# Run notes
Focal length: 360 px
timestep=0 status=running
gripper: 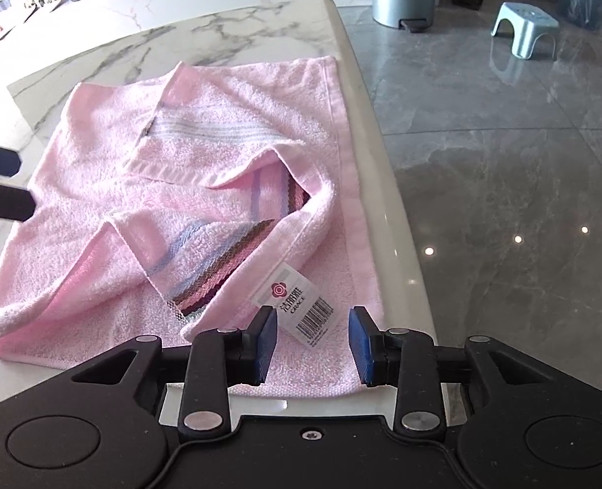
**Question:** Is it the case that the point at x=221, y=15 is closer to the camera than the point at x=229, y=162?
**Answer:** no

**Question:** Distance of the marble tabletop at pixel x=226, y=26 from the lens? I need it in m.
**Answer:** About 0.462 meters from the camera.

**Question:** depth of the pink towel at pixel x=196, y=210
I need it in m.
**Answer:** Around 0.275 meters.

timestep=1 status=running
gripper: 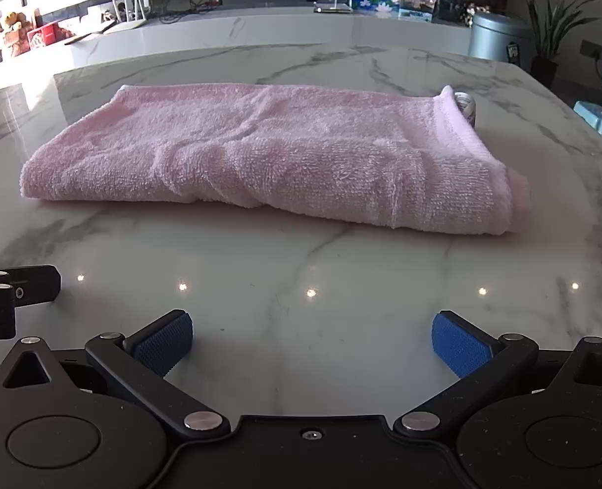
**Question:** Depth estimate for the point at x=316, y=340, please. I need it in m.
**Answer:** 0.153 meters, roughly.

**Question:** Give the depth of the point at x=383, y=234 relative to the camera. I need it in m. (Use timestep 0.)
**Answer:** Approximately 0.252 meters.

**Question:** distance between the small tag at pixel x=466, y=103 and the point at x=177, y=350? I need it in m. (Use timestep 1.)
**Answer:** 0.247 meters or so.

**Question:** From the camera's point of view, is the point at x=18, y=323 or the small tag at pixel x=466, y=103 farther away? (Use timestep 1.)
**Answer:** the small tag at pixel x=466, y=103

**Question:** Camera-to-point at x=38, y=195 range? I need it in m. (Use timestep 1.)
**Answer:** I'd estimate 0.219 meters.

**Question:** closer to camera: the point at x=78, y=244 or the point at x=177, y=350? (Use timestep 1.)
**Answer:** Closer: the point at x=177, y=350

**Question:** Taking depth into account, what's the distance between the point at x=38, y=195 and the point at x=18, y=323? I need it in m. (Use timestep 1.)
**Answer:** Straight line: 0.109 meters.

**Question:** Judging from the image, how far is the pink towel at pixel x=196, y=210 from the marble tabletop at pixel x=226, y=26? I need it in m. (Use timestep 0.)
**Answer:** 0.343 meters or so.

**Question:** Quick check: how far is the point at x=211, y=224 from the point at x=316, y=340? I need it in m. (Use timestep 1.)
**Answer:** 0.095 meters

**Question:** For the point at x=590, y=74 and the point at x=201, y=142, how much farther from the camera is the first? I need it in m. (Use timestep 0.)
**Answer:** Close to 0.671 meters.

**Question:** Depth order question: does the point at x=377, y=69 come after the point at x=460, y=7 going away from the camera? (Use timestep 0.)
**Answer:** no

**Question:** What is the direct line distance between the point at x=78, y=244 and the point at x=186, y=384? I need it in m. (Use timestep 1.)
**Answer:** Somewhere around 0.120 meters.

